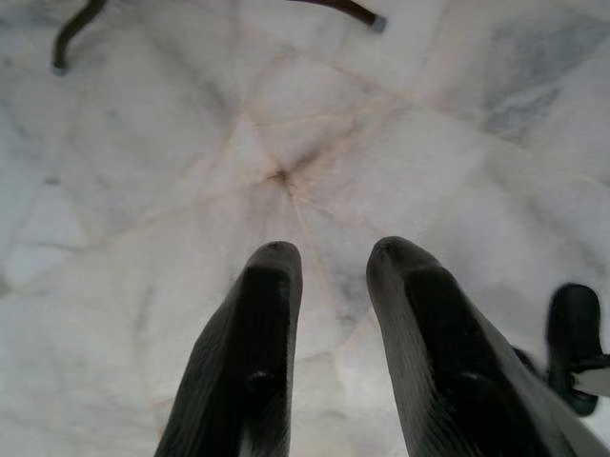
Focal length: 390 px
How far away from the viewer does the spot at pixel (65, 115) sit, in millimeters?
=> 842mm
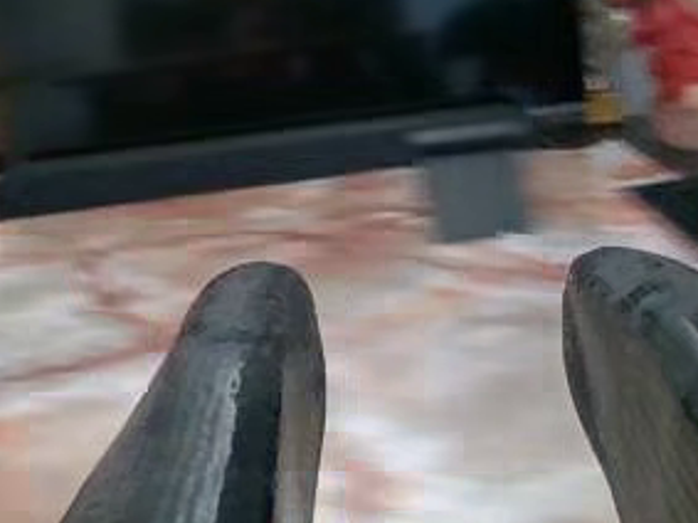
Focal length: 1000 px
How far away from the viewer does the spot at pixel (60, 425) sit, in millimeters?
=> 454mm
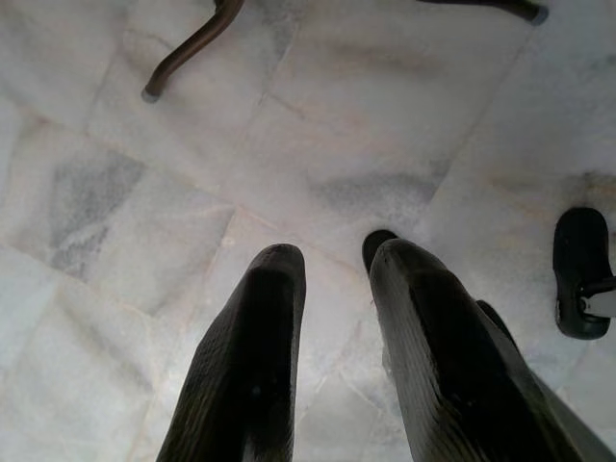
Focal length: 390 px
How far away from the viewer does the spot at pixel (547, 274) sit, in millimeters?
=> 623mm
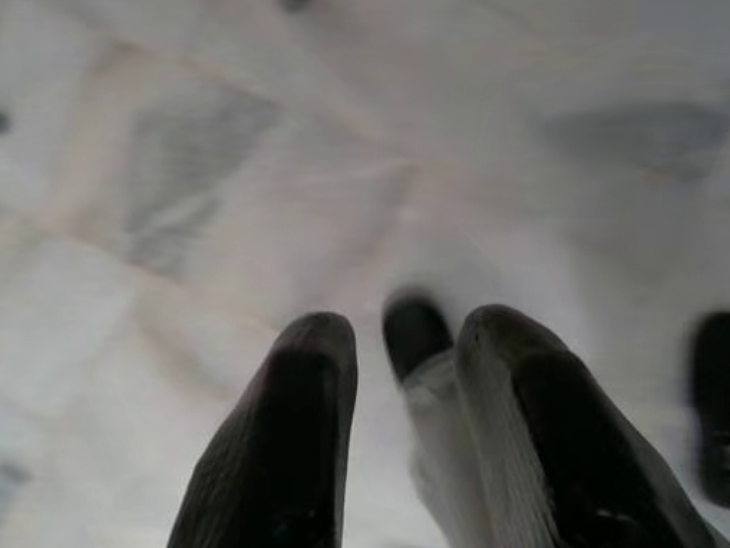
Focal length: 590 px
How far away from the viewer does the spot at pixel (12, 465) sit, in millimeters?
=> 766mm
